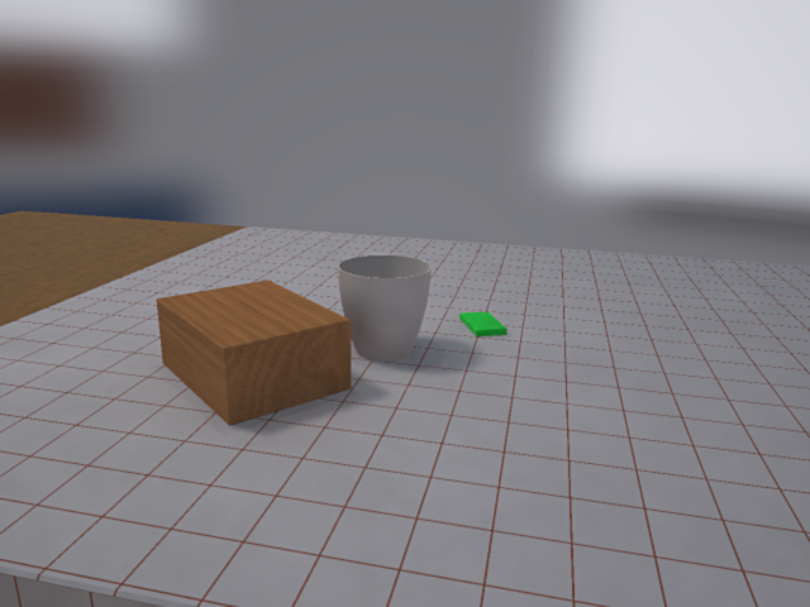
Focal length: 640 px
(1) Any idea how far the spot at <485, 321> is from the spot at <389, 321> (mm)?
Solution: Approximately 147 millimeters
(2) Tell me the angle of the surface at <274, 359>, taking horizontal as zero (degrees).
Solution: Approximately 90°
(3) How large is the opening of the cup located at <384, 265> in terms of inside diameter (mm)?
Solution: Approximately 82 millimeters
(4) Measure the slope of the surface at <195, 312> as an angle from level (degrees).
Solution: Approximately 0°
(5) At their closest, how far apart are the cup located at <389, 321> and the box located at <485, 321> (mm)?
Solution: Approximately 69 millimeters
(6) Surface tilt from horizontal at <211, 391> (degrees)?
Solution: Approximately 90°
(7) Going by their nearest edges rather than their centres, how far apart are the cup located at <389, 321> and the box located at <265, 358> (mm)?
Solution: Approximately 30 millimeters
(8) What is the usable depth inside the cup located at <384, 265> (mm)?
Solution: Approximately 79 millimeters
